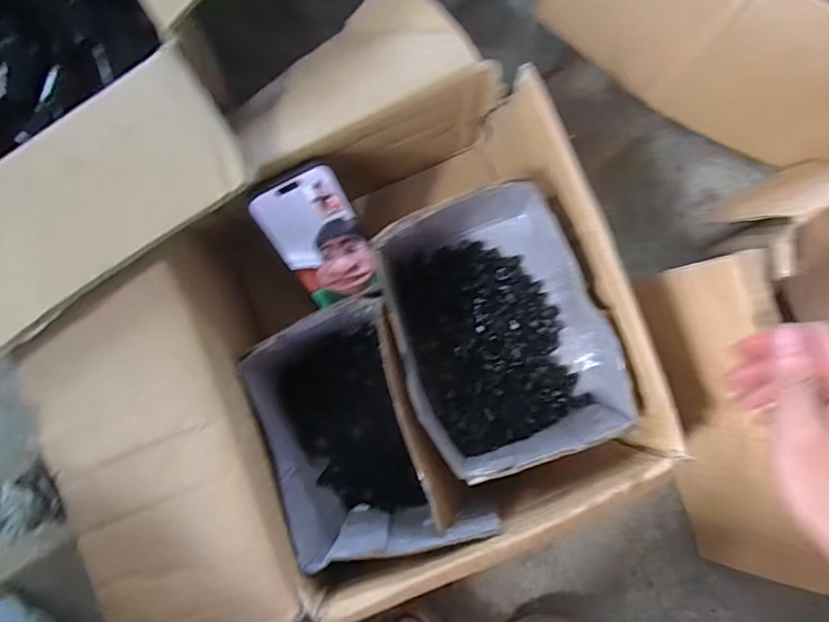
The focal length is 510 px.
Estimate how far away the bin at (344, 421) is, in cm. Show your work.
Edges: (330, 305), (406, 555)
Real span across the line of sight: about 22.0 cm
Span in pixels = sqrt((406 - 330)^2 + (555 - 305)^2) = 261 px
Distance = focal length * real span / span in pixels = 510 * 22.0 / 261 = 43.0 cm
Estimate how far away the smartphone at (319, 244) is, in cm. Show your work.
Edges: (284, 176), (348, 296)
Real span across the line of sight: about 11.6 cm
Span in pixels = sqrt((348 - 284)^2 + (296 - 176)^2) = 136 px
Distance = focal length * real span / span in pixels = 510 * 11.6 / 136 = 43.5 cm
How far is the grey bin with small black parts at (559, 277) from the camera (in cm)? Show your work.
Edges: (454, 198), (546, 462)
Real span across the line of sight: about 24.6 cm
Span in pixels = sqrt((546 - 454)^2 + (462 - 198)^2) = 280 px
Distance = focal length * real span / span in pixels = 510 * 24.6 / 280 = 44.8 cm
